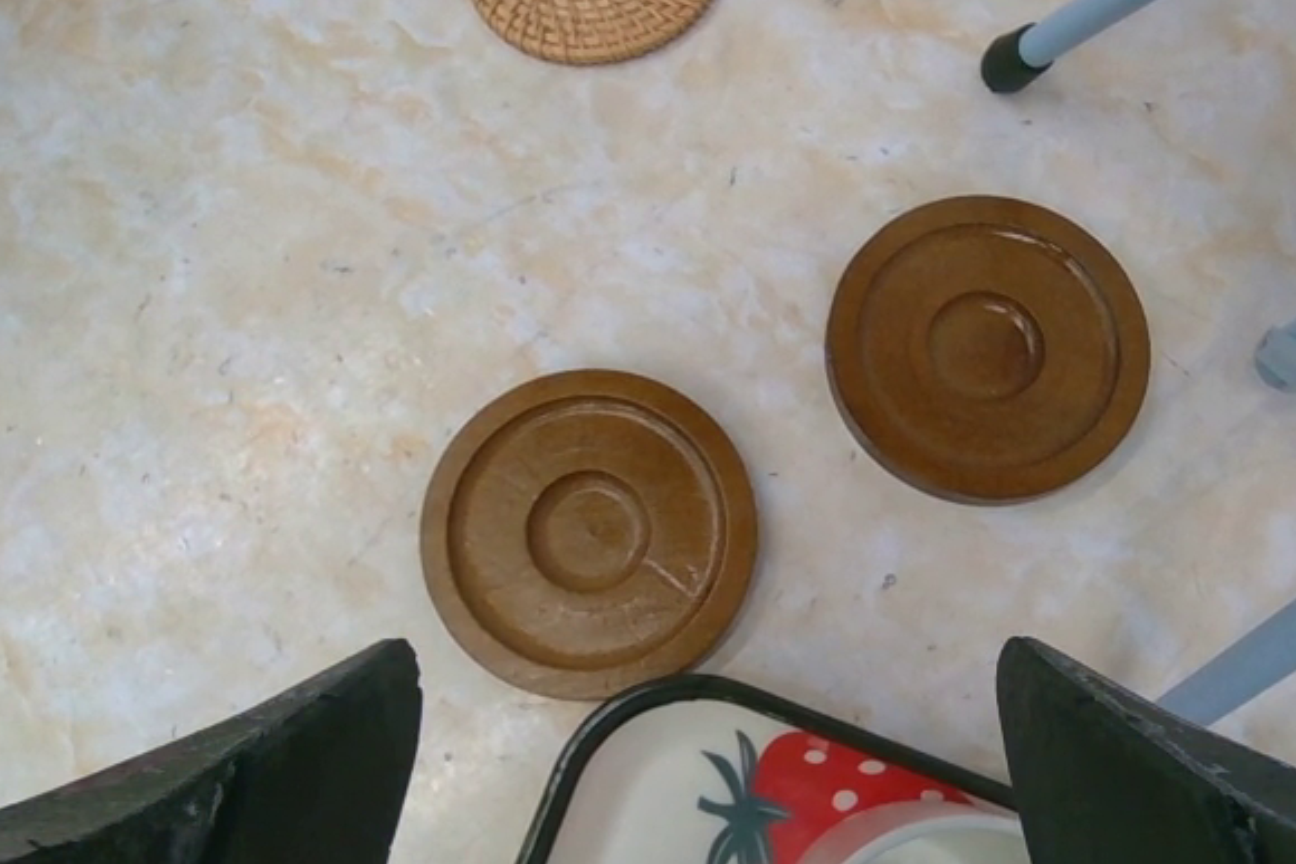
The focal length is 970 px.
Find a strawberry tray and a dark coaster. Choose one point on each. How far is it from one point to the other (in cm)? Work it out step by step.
Strawberry tray: at (709, 775), depth ≈ 30.4 cm
Dark coaster: at (986, 333), depth ≈ 33.2 cm
Difference across the image ≈ 17.3 cm
Depth difference = 33.2 − 30.4 = 2.8 cm
Total distance = √(difference across the image² + depth difference²) = √(17.3² + 2.8²) = 17.5 cm
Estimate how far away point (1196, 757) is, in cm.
9.7
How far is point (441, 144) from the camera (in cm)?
35.2
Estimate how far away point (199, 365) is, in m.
0.335
